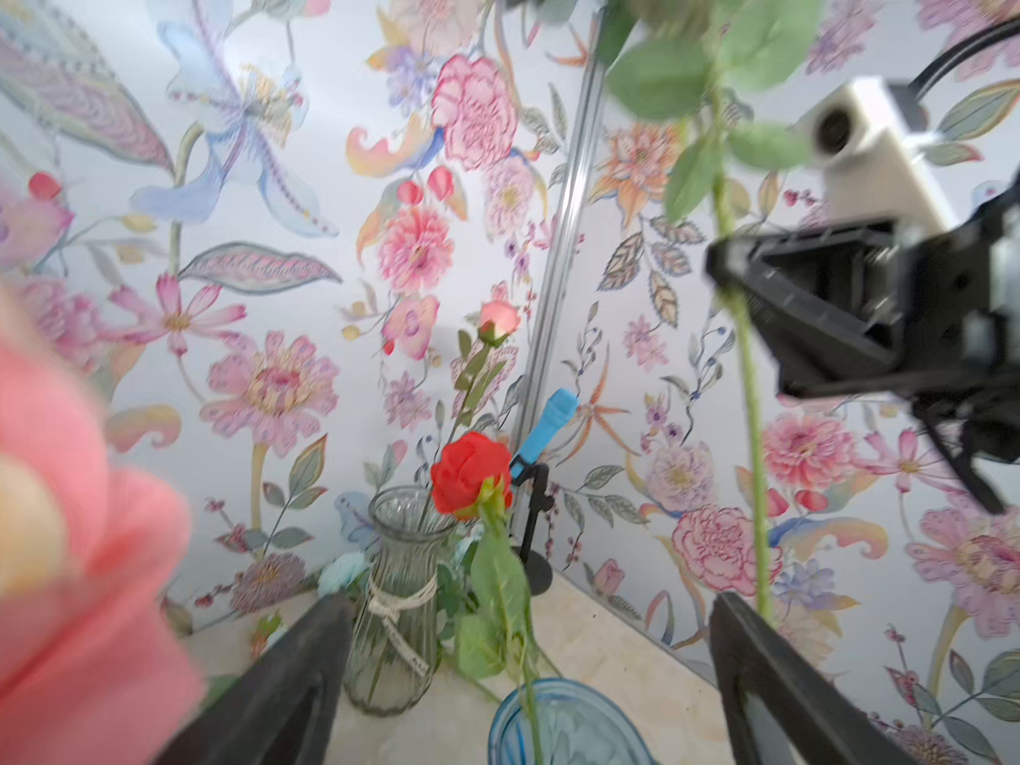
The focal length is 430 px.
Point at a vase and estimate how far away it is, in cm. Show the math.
Pixel: (394, 655)
Edge pixels: (364, 596), (435, 606)
Apparent size = sqrt((435 - 364)^2 + (606 - 596)^2) = 72 px
Physical size ≈ 7.6 cm
Distance from the camera = focal length * physical size / apparent size = 430 * 7.6 / 72 = 45.4 cm
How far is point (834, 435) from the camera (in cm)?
59.8
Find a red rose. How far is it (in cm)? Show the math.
Pixel: (475, 458)
Edge pixels: (435, 504), (500, 442)
Apparent size = sqrt((500 - 435)^2 + (504 - 442)^2) = 90 px
Physical size ≈ 7.4 cm
Distance from the camera = focal length * physical size / apparent size = 430 * 7.4 / 90 = 35.4 cm
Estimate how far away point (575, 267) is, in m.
0.860
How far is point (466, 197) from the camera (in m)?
0.673
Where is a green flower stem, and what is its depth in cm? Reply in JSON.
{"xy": [732, 297], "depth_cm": 18.6}
